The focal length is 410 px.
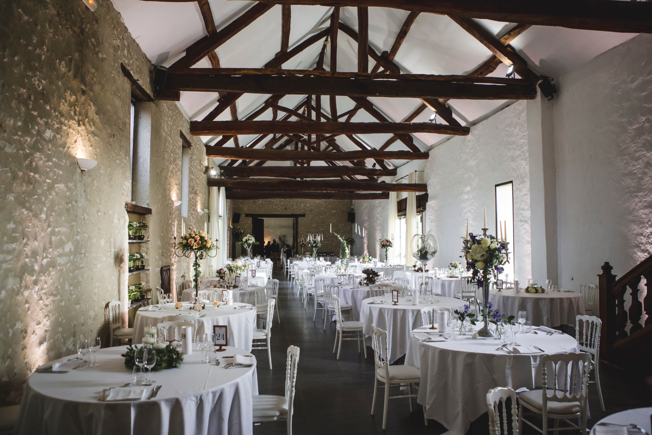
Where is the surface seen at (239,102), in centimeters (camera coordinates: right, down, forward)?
(-215, -284, 1019)

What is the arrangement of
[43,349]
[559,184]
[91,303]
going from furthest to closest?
[559,184]
[91,303]
[43,349]

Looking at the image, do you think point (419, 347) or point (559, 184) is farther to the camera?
point (559, 184)

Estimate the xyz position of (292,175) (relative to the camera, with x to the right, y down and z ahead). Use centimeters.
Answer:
(-104, -130, 1267)

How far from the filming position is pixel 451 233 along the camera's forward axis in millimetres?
10742

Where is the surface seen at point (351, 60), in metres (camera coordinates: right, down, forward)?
(0.68, -4.18, 11.01)

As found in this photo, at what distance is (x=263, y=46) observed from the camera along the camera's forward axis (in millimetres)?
8273

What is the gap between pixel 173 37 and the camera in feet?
19.5

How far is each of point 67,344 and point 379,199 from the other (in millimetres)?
13927

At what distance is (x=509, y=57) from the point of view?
7.01 m

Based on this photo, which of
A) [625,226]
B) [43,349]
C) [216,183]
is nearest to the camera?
[43,349]

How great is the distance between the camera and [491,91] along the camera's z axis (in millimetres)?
7242

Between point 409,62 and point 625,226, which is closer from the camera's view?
point 625,226

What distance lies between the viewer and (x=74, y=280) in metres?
3.92

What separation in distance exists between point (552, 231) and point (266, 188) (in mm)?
9192

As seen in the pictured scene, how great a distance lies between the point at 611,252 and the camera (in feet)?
19.1

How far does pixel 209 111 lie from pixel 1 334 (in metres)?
7.72

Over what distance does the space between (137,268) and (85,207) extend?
1.85m

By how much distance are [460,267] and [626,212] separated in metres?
4.07

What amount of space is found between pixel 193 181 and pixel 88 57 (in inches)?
234

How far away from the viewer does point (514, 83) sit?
7.15m

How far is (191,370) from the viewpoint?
2.65m

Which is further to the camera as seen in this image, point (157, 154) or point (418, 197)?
point (418, 197)
